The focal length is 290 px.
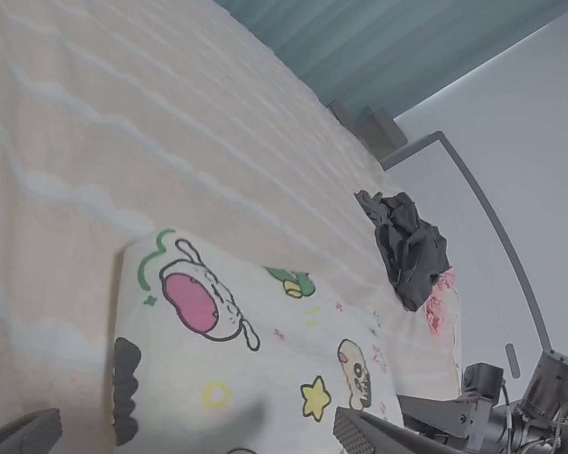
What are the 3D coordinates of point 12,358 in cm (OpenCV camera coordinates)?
(-9.7, 4.7, 6.8)

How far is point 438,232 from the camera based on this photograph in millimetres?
964

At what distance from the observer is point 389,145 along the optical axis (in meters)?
1.862

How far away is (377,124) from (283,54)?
0.795m

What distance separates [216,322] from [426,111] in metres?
2.120

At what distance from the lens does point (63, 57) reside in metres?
0.173

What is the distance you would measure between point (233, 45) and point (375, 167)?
35.77 inches

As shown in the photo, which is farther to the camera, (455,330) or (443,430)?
(455,330)

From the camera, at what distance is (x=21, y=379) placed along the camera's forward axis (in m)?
0.067

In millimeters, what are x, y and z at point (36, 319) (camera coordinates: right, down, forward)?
(-97, 36, 84)

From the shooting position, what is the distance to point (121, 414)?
0.262ft

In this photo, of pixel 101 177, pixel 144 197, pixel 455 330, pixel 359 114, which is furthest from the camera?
pixel 359 114

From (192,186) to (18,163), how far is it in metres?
0.130

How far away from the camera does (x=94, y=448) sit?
75mm

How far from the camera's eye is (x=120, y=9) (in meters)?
0.298

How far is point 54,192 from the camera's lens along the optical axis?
0.395 feet

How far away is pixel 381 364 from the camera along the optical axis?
0.714 ft

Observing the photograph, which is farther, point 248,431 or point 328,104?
point 328,104

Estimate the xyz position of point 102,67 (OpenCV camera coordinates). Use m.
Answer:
(-0.146, -0.146, 0.207)

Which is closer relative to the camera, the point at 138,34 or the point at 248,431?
the point at 248,431

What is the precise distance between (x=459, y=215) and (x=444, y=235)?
5.23 inches

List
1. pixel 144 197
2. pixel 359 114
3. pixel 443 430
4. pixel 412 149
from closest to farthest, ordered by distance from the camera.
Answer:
pixel 144 197 → pixel 443 430 → pixel 412 149 → pixel 359 114

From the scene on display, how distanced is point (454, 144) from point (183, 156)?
1.842 meters
